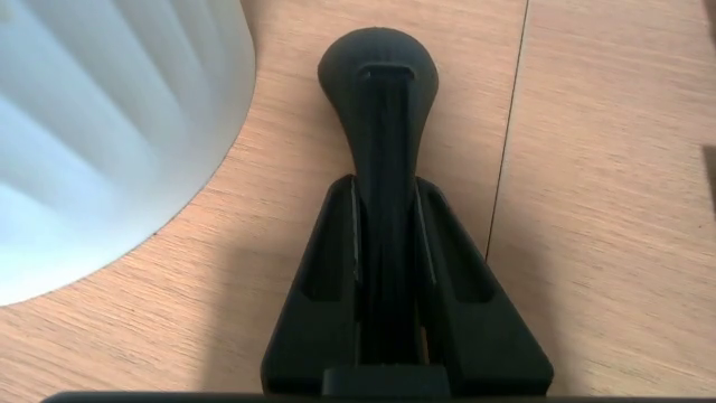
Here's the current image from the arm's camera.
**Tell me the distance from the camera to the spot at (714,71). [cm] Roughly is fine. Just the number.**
15

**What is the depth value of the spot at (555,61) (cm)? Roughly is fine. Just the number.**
15

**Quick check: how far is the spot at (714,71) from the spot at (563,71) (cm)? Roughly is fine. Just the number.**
6

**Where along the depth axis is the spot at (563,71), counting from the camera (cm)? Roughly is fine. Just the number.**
15

